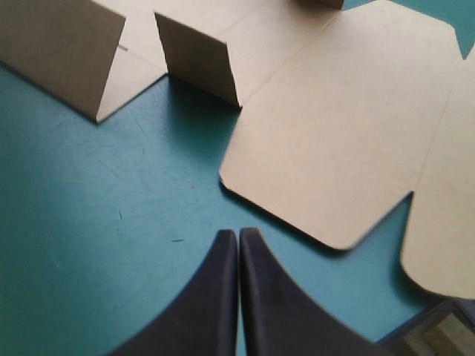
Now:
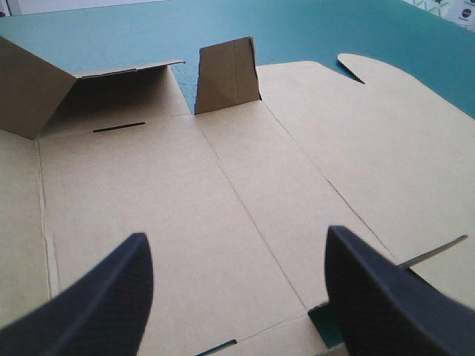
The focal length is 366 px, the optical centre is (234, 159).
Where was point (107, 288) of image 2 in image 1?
on the gripper
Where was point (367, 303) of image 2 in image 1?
on the gripper
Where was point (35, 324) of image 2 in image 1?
on the gripper
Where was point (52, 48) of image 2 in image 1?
out of view
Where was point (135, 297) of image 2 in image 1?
on the gripper
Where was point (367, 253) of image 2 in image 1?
on the gripper
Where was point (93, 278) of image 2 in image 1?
on the gripper
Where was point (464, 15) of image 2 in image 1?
out of view
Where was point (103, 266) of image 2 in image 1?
on the gripper
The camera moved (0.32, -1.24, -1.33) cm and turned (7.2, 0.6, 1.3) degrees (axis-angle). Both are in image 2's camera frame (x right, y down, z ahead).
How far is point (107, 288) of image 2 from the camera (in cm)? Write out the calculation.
In image 1: it moves with the camera, so can't triangulate
Depth by eye ≈ 8.4 cm
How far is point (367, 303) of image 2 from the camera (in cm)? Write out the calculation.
In image 1: it moves with the camera, so can't triangulate
Depth by eye ≈ 8.7 cm
